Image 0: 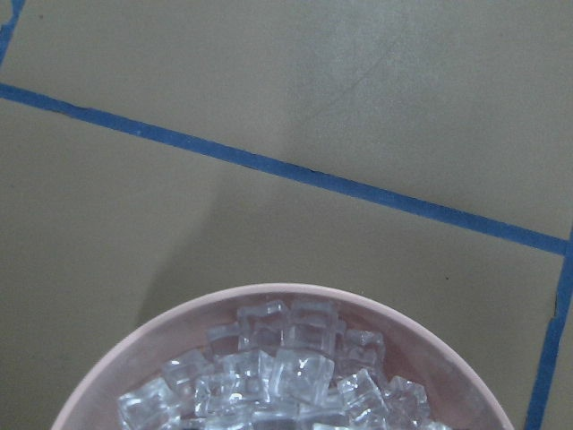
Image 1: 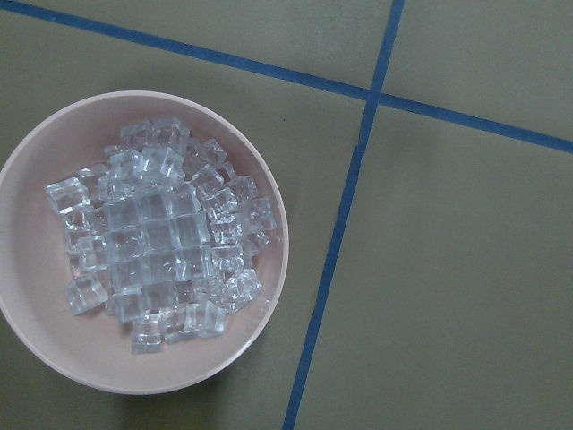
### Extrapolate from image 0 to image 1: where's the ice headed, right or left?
left

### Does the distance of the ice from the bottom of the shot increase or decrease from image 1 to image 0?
decrease

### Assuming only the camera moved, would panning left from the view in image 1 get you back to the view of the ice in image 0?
yes

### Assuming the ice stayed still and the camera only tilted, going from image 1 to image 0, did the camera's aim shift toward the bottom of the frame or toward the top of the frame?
toward the top of the frame

